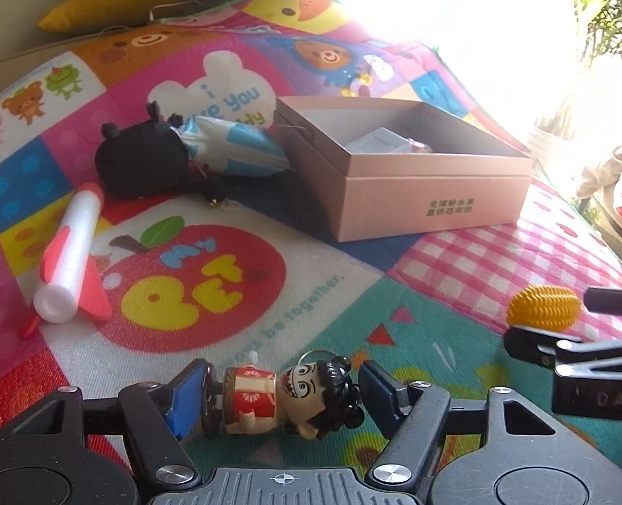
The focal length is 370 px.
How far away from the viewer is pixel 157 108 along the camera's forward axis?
11.60 inches

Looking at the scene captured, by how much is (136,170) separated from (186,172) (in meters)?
0.05

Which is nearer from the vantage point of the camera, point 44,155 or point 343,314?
point 343,314

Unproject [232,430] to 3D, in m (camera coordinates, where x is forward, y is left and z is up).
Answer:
(0.121, 0.028, -0.064)

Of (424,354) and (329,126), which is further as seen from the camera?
(329,126)

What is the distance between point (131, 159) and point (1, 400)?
22.5cm

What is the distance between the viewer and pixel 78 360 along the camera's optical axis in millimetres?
160

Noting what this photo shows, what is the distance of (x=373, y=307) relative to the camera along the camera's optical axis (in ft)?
0.71

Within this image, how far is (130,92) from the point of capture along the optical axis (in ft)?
1.22

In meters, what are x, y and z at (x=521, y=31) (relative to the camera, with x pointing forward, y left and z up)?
(1.441, -1.113, 1.162)

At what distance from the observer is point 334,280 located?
23.6 cm

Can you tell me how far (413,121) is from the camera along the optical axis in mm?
441

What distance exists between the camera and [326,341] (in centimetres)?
19.3

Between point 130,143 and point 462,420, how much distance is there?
1.035ft

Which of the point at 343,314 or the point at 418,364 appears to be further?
the point at 343,314

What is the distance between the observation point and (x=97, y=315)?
0.18m

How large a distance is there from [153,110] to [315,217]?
17.3 cm

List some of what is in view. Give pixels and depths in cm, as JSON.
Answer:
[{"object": "figurine", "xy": [281, 401], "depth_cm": 12.6}, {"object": "foam rocket", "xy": [69, 253], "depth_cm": 19.3}, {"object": "patchwork play mat", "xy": [331, 268], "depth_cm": 24.7}, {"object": "blue-white tissue pack", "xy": [232, 145], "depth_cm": 31.6}]
